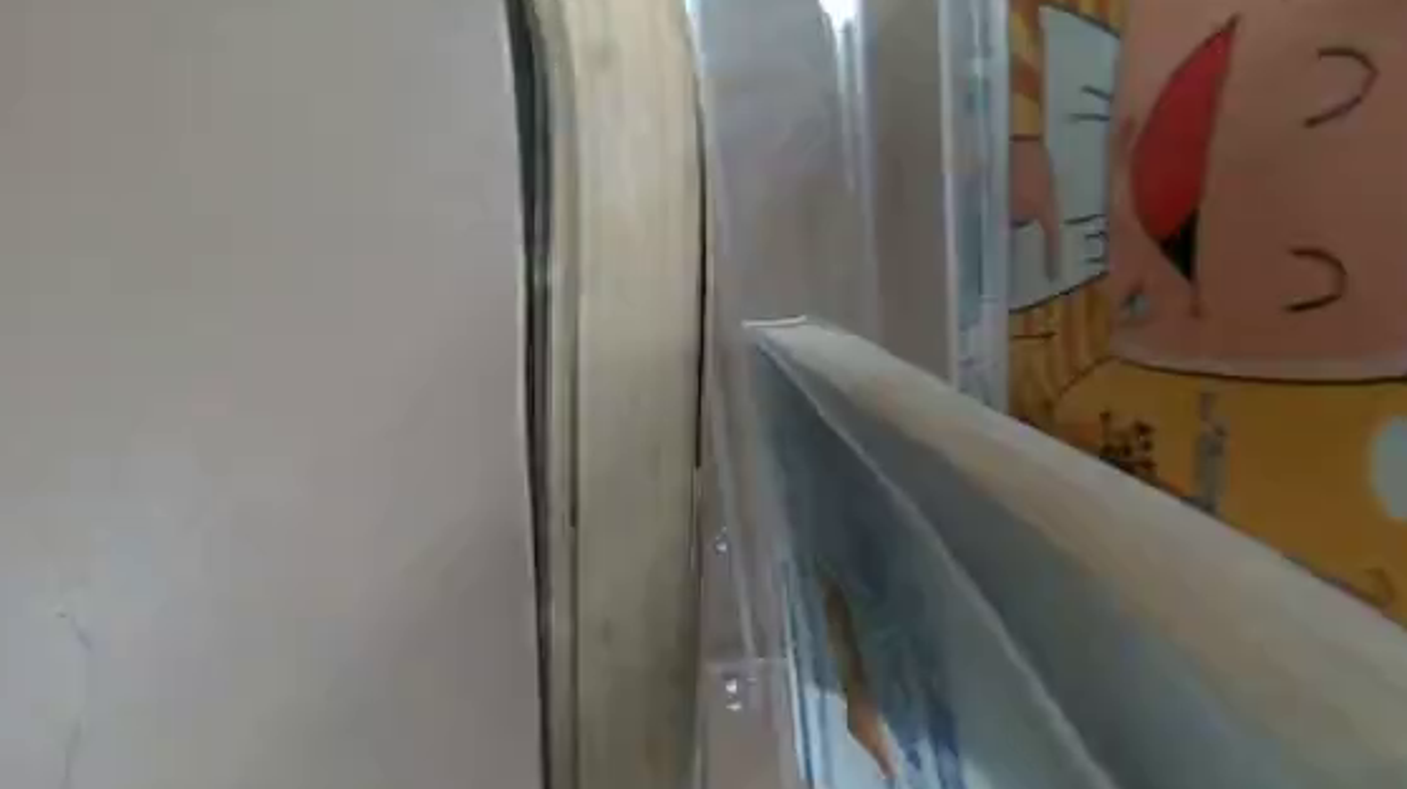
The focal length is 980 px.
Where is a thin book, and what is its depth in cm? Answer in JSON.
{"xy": [619, 565], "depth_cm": 8.4}
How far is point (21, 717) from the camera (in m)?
0.457
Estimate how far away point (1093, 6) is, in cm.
14.7
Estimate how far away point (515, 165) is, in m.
0.356
